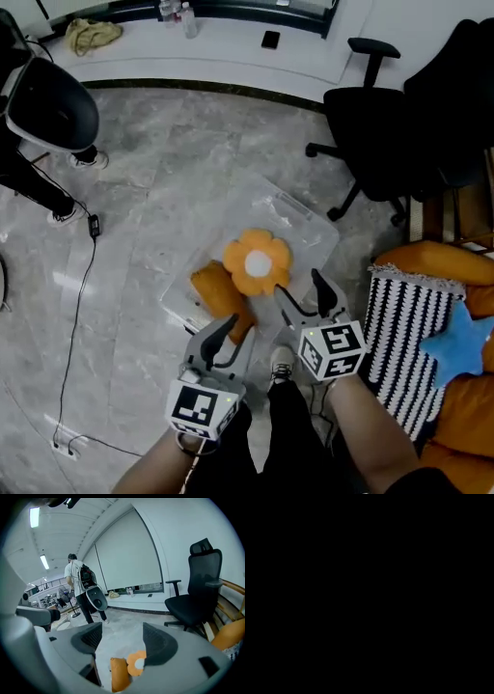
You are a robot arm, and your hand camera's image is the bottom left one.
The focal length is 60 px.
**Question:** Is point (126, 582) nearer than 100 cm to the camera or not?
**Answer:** no

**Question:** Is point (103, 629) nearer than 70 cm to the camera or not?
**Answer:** no

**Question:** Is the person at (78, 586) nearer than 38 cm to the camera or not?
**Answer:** no

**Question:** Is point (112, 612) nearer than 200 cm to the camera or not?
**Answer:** yes

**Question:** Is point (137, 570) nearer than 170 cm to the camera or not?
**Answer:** yes

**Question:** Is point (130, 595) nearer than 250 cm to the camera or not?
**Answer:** yes

